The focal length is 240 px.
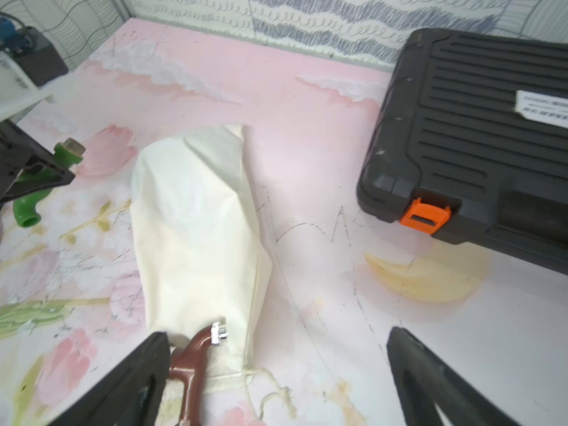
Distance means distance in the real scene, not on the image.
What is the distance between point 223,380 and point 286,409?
2.84 inches

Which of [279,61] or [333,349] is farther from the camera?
[279,61]

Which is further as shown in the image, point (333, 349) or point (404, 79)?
point (404, 79)

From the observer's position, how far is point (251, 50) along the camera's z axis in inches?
19.24

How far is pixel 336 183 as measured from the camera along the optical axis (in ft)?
1.135

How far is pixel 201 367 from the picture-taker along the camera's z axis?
0.253 metres

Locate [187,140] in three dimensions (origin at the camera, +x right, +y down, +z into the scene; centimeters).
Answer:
(-12.6, -8.9, 30.4)

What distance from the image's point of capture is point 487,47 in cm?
31.5

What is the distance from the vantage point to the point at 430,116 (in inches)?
10.94

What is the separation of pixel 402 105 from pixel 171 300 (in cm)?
36.3

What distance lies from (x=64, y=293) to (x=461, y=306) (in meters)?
0.497

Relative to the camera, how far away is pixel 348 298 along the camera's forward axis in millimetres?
284

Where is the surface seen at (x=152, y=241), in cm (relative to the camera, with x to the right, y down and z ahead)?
(-16.4, 3.3, 29.2)

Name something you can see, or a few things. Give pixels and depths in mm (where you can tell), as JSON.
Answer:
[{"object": "orange latch", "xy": [424, 216], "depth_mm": 258}, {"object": "thin cords", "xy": [288, 399]}]

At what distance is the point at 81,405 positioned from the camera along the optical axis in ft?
0.198

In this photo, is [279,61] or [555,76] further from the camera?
[279,61]

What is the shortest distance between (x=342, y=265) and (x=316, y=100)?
270 mm

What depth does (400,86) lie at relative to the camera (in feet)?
1.006
